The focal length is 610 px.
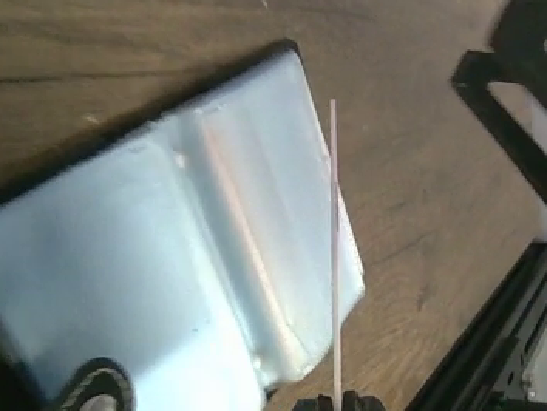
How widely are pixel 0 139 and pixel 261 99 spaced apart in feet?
0.271

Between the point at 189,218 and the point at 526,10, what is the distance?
10.5cm

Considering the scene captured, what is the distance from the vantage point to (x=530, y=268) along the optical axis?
537 mm

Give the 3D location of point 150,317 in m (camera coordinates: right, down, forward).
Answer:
(-0.031, 0.029, 0.158)

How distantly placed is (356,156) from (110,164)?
14.2 centimetres

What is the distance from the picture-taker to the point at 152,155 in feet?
0.532

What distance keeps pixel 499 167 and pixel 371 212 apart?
227 millimetres

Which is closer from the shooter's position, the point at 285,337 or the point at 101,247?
the point at 101,247

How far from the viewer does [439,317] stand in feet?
1.139

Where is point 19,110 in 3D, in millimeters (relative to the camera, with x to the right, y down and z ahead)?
(-57, -21, 142)

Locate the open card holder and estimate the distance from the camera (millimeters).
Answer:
(96, 285), 147 millimeters

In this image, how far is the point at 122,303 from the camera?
15.2 centimetres

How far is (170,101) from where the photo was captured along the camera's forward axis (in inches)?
7.11

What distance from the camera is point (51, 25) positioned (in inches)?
5.91

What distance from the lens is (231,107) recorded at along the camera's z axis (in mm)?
184

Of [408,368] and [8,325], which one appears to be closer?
[8,325]

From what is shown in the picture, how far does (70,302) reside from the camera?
0.141 meters

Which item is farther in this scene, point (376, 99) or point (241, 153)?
point (376, 99)
